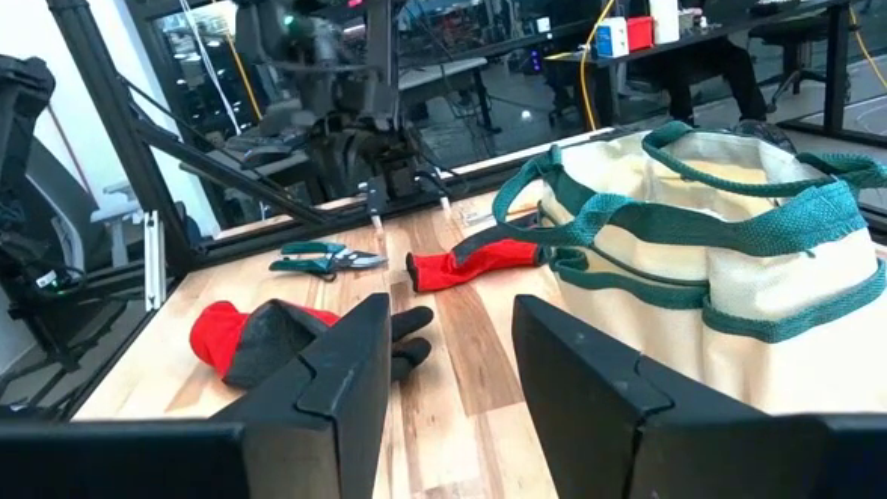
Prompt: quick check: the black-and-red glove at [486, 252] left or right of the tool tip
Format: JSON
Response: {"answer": "right"}

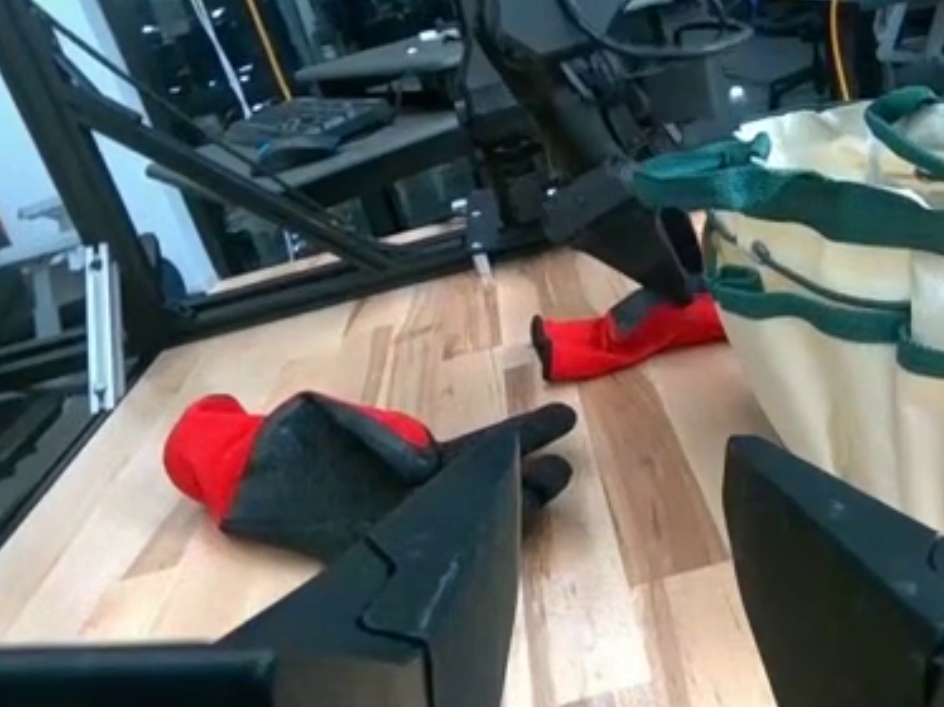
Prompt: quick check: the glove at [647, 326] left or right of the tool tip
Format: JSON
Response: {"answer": "right"}

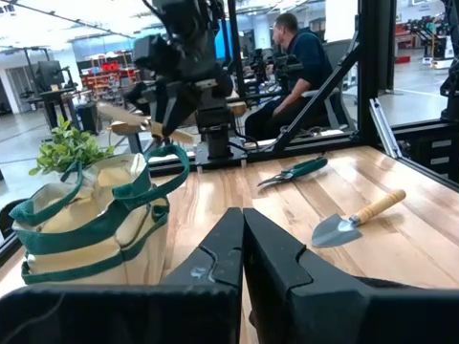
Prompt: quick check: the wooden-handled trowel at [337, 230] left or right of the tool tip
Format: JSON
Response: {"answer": "right"}

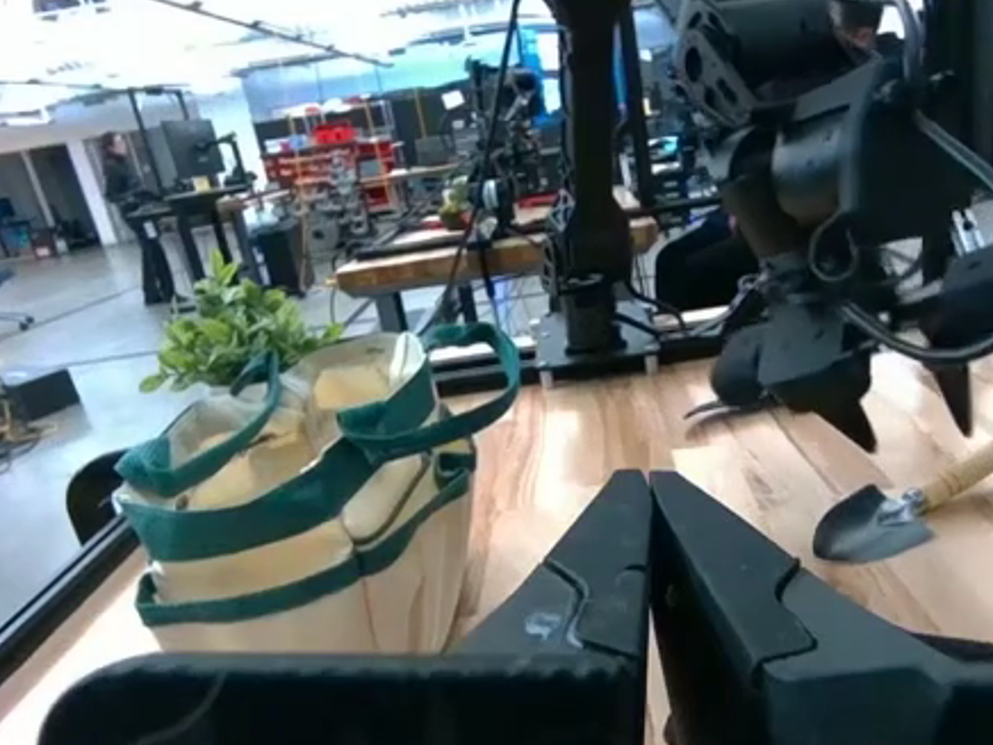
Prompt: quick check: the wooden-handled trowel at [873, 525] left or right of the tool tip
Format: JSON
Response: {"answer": "right"}

